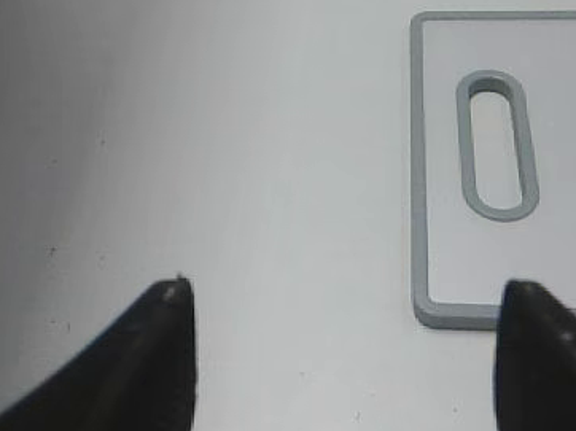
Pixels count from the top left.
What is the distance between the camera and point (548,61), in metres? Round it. Approximately 0.47 m.
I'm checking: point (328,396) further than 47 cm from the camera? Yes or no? No.
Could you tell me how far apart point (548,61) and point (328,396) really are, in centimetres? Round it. Approximately 25 cm.
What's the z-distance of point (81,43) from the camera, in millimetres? Approximately 536 mm.
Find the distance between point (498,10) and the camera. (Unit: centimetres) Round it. Approximately 51 cm.
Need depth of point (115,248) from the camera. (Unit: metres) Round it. Approximately 0.43 m.
